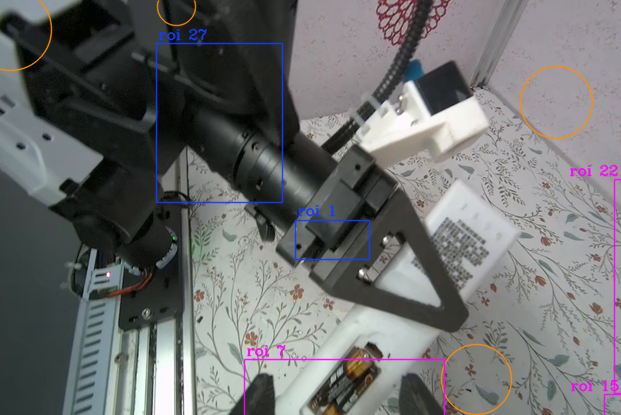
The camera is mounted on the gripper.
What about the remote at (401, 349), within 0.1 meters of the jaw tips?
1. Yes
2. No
1
